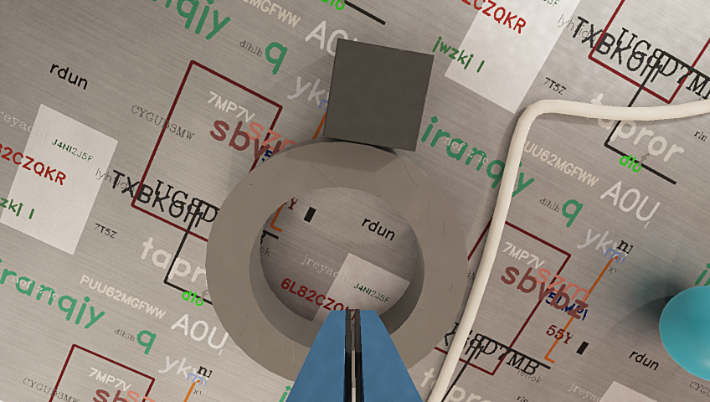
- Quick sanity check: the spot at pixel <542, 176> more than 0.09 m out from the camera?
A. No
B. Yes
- B
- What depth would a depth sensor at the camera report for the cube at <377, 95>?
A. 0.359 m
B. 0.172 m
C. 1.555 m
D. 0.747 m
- B
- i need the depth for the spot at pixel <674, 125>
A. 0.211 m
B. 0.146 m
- A
